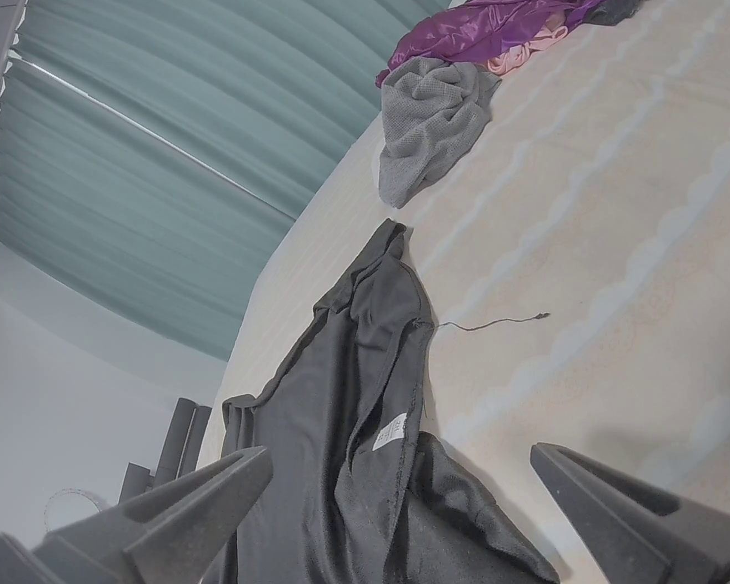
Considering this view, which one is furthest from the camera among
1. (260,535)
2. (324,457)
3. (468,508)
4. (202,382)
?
(202,382)

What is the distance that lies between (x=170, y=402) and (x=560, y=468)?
2747 mm

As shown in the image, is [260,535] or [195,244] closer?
[260,535]

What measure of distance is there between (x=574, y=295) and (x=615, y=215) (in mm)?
56

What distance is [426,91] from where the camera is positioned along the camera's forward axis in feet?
0.976

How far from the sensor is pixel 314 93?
1295 millimetres

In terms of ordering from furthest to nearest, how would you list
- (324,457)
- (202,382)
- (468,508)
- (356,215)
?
1. (202,382)
2. (356,215)
3. (324,457)
4. (468,508)

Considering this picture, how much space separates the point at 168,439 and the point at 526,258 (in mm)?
2563

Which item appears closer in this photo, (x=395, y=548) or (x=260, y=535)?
(x=395, y=548)

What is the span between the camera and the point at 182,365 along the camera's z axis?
2.265m

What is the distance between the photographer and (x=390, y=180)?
0.378 meters

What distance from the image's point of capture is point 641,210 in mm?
114

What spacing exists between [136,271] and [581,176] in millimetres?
2513

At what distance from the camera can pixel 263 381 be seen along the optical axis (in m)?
0.531

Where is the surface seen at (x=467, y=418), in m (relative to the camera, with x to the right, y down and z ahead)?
(0.060, 0.075, 0.155)

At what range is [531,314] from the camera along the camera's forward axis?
0.153m

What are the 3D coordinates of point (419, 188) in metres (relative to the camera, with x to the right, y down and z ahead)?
(0.069, -0.134, 0.359)

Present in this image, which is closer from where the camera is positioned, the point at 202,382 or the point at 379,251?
the point at 379,251

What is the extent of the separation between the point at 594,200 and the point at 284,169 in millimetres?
1639

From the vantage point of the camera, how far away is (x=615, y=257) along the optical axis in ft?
0.394

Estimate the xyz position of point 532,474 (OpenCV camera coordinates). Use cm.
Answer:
(7.9, 8.7, 10.8)

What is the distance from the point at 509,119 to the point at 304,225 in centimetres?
87.6

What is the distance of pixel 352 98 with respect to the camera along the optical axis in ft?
4.327
